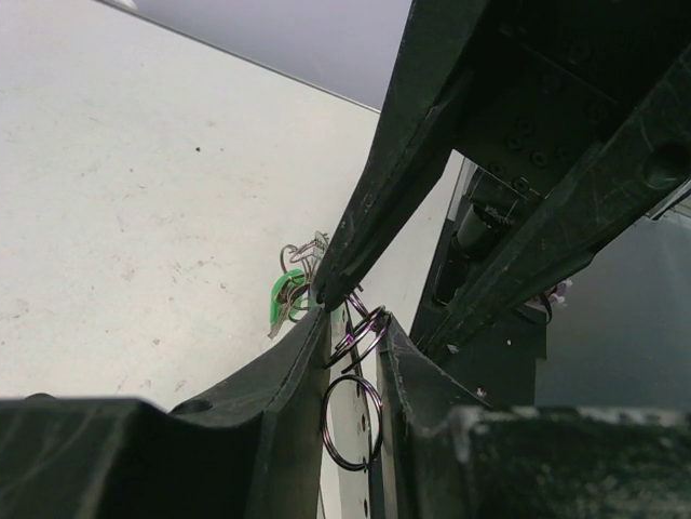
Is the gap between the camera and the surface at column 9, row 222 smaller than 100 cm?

yep

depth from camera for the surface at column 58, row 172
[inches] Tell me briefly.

Measured from the camera, the surface at column 58, row 172 is 19.1 in away.

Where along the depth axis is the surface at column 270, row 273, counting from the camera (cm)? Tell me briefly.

The distance between the lens and the surface at column 270, row 273 is 45.6 cm.

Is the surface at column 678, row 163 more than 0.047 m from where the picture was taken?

yep

